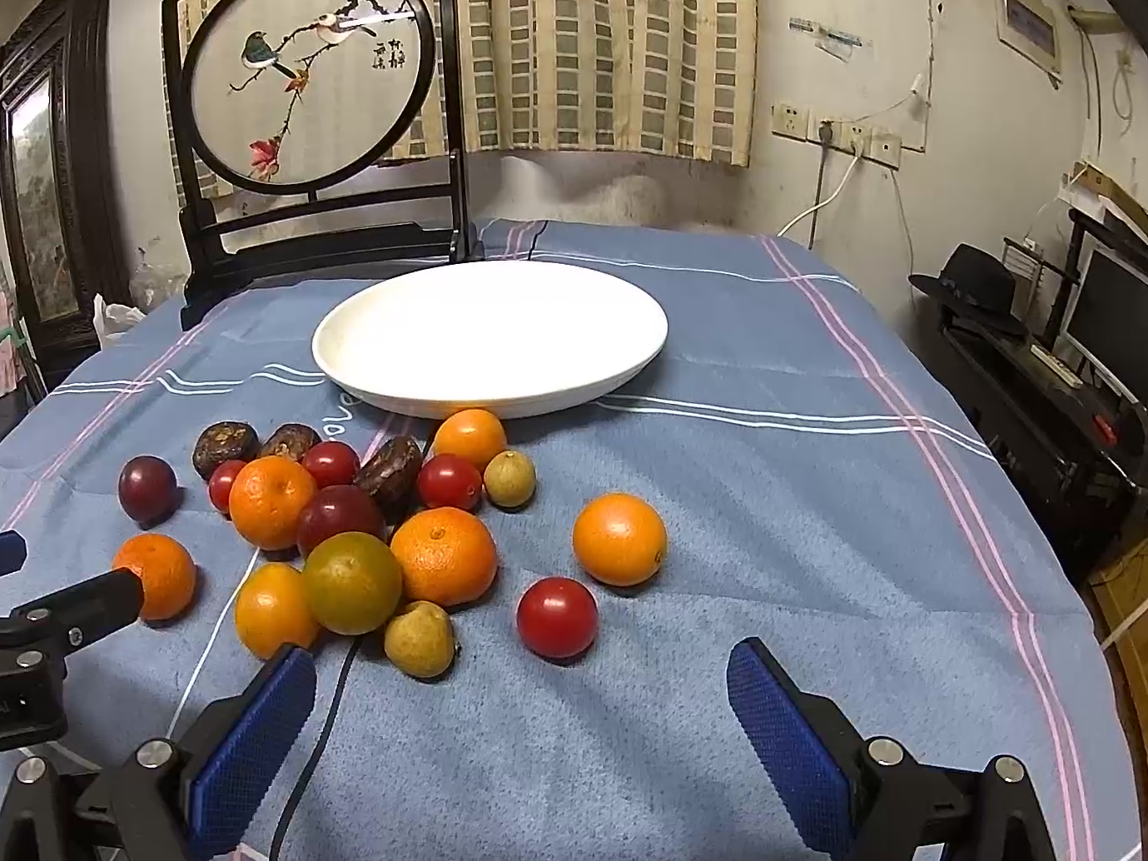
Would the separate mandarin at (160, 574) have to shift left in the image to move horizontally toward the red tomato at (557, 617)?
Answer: no
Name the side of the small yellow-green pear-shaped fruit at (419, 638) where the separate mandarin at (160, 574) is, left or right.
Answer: left
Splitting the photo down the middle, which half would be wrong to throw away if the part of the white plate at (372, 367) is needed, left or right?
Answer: left
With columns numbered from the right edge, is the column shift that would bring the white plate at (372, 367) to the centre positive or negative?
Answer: negative
